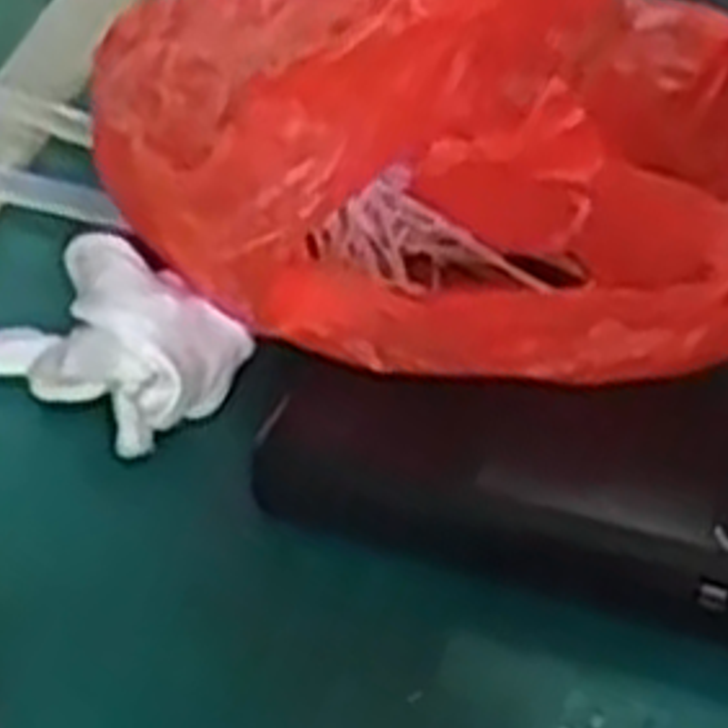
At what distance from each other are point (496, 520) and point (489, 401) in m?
0.034

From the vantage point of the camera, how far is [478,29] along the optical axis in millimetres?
532

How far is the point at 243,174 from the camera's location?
0.552 m

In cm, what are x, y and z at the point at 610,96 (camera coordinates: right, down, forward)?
(9.0, -9.8, 69.9)

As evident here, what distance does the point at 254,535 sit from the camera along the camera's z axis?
54.0 centimetres

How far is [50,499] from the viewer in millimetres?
568

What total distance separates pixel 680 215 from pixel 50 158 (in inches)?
9.61

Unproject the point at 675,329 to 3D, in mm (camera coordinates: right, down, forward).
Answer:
(85, -10, 524)

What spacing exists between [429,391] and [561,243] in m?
0.095

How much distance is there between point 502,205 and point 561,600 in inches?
5.77

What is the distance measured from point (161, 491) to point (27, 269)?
0.456 feet

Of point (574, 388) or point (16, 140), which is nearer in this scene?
point (574, 388)

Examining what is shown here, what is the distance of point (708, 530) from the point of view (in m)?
0.509

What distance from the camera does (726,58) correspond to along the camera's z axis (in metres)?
0.701

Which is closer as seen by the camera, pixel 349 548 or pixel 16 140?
pixel 349 548

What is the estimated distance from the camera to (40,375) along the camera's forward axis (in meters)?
0.583

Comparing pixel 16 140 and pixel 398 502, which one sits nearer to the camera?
pixel 398 502

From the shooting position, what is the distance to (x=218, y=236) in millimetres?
542

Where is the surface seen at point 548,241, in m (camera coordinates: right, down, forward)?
(0.059, -0.039, 0.612)

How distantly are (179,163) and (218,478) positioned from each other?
101 mm

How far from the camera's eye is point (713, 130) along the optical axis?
690 millimetres
